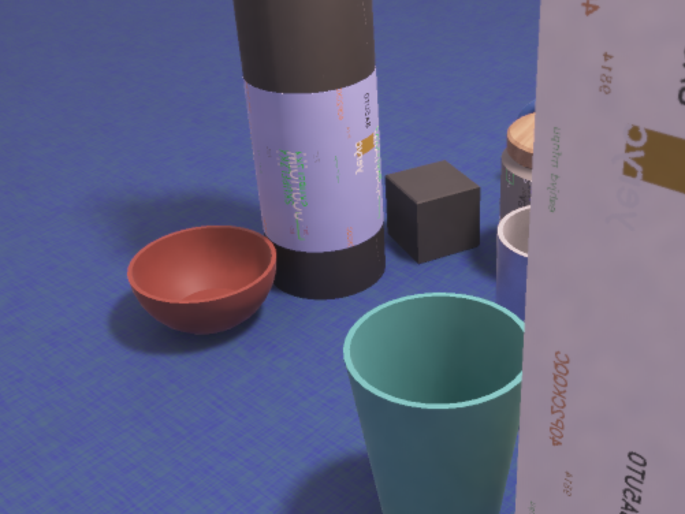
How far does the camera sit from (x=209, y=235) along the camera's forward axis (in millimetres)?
668

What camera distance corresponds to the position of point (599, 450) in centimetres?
32.4

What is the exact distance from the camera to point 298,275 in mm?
648

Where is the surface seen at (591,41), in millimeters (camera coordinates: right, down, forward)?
(71, -61, 259)

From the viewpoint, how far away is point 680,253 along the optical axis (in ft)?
0.870

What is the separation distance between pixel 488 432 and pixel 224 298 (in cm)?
23.6

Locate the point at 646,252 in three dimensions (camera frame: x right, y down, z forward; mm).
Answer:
(92, -1, 274)

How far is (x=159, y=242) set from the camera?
0.654 metres

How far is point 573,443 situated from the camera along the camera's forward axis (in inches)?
13.08

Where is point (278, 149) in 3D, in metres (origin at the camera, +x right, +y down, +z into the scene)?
(-0.042, -0.070, 0.601)

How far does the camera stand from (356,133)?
1.965ft

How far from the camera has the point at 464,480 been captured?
419 mm

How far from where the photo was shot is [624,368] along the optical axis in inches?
11.78

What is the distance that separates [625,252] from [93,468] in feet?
1.169
